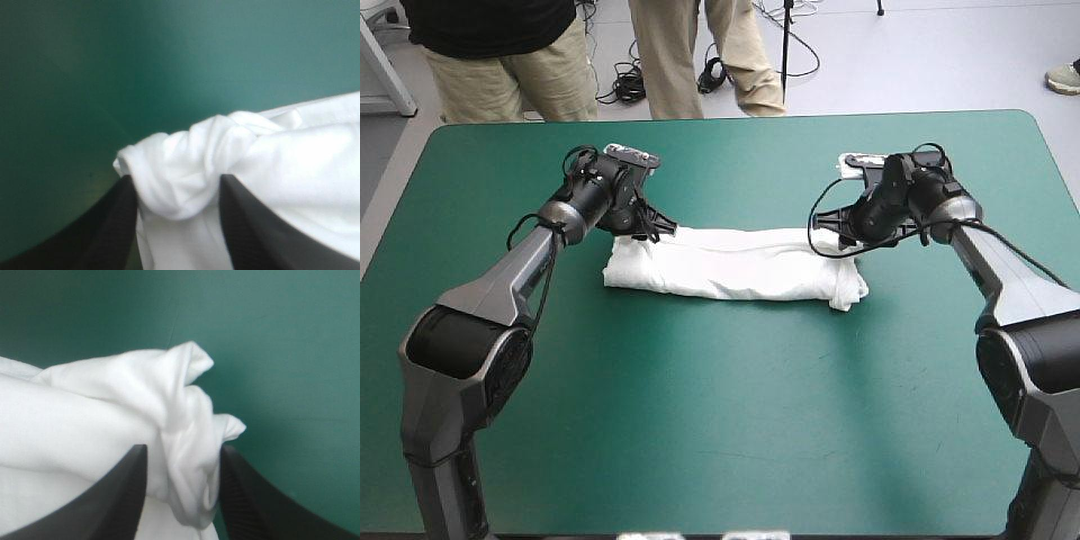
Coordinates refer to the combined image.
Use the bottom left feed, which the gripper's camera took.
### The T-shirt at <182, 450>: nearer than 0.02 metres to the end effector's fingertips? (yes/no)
Yes

